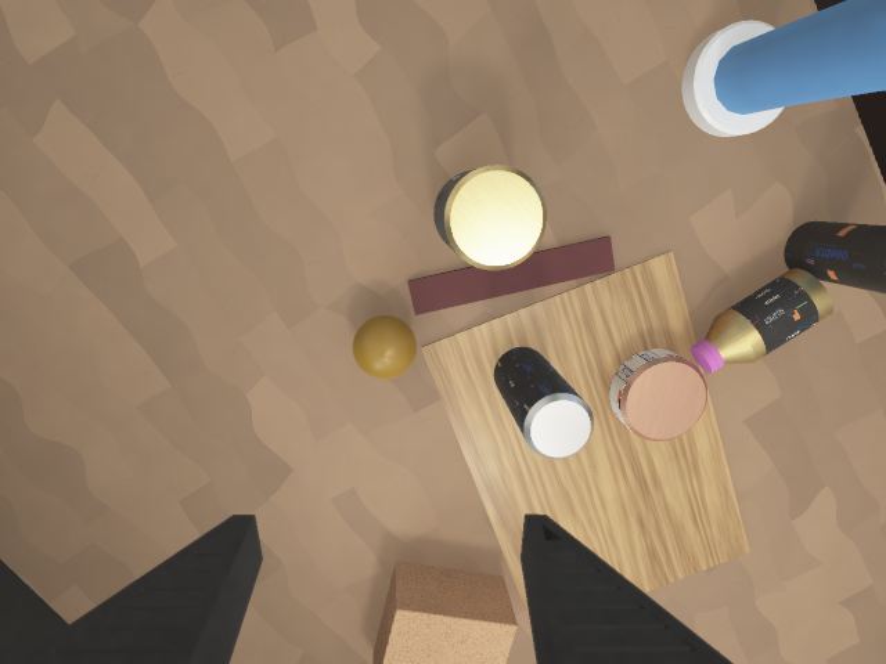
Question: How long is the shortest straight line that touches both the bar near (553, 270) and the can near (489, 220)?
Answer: 0.9 cm.

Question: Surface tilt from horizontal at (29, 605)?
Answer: 90 deg.

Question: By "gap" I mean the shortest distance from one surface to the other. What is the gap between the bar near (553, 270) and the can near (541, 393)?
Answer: 5.1 cm.

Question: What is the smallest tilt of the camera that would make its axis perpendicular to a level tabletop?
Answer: 15 deg.

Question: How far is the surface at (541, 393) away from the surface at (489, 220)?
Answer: 13.2 cm.

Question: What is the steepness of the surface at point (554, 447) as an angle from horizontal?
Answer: 0 deg.

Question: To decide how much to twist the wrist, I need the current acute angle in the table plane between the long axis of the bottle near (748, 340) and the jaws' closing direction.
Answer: 33 deg.

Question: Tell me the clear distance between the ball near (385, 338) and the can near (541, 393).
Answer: 7.9 cm.

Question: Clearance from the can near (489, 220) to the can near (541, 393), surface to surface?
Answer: 9.3 cm.

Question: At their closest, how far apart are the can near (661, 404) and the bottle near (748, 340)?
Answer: 0.6 cm.

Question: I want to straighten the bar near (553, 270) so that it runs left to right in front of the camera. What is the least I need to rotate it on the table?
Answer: 12 deg.

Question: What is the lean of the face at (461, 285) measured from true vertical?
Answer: 90 deg.

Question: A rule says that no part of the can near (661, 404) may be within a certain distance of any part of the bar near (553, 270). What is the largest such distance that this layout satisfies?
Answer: 8.5 cm.

